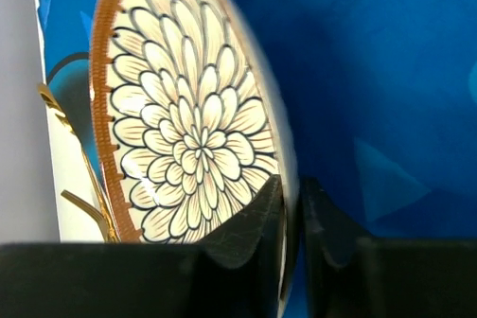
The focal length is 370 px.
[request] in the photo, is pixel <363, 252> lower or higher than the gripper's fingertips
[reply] In the photo, pixel <363, 252> appears lower than the gripper's fingertips.
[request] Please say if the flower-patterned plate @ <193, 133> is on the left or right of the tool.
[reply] The answer is left.
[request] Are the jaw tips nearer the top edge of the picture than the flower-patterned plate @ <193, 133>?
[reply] No.
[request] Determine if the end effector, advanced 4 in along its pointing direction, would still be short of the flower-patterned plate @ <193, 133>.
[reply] no
